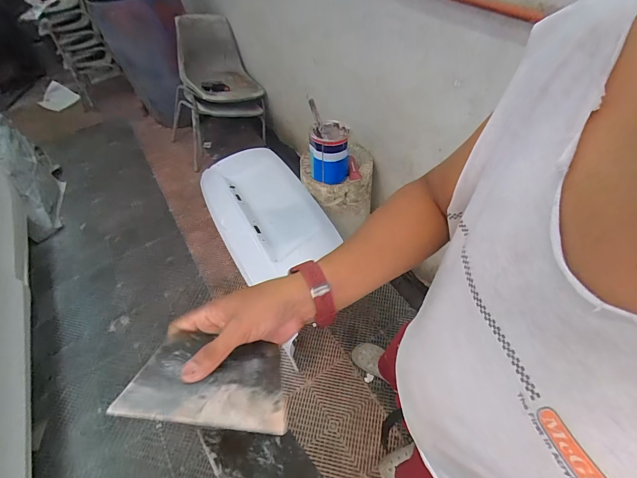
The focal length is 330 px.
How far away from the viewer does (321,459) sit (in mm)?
1234

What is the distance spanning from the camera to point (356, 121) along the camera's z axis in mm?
1454

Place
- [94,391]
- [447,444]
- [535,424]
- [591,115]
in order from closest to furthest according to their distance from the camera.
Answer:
1. [591,115]
2. [535,424]
3. [447,444]
4. [94,391]

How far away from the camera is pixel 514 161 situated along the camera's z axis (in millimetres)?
259

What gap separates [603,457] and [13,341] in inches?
77.19

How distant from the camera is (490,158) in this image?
11.51 inches

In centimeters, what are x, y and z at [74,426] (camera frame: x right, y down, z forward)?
(-107.1, 82.5, 147.7)

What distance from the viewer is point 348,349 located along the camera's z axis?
1472 mm

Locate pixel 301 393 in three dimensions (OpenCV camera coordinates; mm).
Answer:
(-71, 652, 1385)

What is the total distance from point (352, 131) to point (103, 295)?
1.576m

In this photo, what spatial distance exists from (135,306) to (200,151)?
113.9cm

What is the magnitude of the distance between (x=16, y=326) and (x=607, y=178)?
1981 millimetres

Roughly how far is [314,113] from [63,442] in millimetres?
1741

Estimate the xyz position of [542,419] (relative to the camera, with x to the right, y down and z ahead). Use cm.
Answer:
(15.9, 12.8, 22.6)

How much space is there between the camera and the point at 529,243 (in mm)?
234

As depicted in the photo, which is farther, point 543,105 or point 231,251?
point 231,251

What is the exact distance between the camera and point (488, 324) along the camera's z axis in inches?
10.96

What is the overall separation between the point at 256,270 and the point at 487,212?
1.089 meters

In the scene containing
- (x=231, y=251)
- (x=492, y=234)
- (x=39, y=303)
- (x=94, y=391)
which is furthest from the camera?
(x=39, y=303)

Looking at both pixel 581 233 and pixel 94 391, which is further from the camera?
pixel 94 391

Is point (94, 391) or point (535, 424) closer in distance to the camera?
point (535, 424)

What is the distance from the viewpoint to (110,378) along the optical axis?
1.564 m

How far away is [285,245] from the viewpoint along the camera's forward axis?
1332 millimetres
